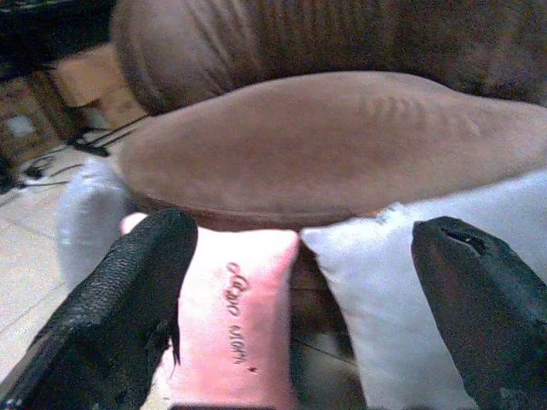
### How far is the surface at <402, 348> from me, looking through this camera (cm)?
approx. 36.1 centimetres

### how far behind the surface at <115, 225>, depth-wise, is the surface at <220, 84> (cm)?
approx. 27.7 centimetres

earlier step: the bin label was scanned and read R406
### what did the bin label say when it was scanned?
the bin label said R406.

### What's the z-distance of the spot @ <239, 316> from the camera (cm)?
approx. 41.0 centimetres

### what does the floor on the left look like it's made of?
pale tiles

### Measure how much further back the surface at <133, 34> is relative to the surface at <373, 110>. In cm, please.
approx. 22.8 centimetres

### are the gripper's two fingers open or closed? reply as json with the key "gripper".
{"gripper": "open"}

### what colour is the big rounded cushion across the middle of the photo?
it's brown.

